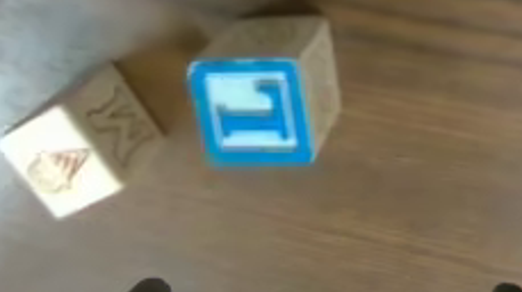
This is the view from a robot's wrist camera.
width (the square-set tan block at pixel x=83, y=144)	4.0 cm
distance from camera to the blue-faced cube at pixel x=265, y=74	18.2 cm
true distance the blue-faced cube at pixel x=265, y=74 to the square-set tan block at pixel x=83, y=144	6.6 cm
